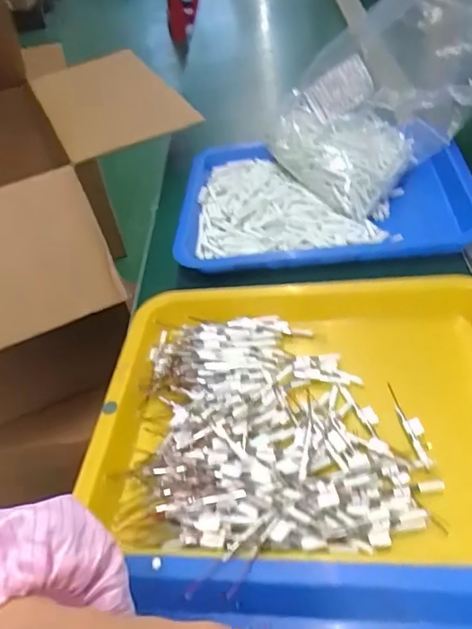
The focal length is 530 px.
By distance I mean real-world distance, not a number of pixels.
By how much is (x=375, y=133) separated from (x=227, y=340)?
363mm

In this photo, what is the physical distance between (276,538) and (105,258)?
0.47 meters

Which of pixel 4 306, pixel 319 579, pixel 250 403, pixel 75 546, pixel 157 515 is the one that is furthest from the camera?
pixel 4 306

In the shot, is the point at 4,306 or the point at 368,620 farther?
the point at 4,306

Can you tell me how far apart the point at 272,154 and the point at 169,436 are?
0.43 m

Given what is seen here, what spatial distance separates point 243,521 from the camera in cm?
34.4

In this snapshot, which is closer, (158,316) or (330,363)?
(330,363)

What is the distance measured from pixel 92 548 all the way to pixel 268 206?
46.6 centimetres

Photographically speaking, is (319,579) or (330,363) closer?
(319,579)

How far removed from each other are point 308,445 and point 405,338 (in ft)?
0.56

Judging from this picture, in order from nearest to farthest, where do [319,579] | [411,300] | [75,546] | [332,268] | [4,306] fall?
[75,546]
[319,579]
[411,300]
[332,268]
[4,306]

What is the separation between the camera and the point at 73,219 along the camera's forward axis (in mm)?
687

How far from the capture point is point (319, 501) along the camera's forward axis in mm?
344

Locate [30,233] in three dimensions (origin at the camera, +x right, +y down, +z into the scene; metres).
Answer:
(-0.255, -0.101, 0.675)

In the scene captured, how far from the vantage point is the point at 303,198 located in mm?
617

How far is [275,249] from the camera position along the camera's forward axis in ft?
1.88

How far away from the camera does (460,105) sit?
565 millimetres

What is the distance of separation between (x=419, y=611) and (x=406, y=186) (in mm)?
474

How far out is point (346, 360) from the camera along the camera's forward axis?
51.8 cm

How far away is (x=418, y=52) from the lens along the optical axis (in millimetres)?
628

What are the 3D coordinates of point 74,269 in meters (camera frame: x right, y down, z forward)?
(-0.206, -0.058, 0.685)

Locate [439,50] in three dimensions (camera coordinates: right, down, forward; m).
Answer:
(0.239, -0.310, 0.615)

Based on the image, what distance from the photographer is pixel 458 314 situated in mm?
461
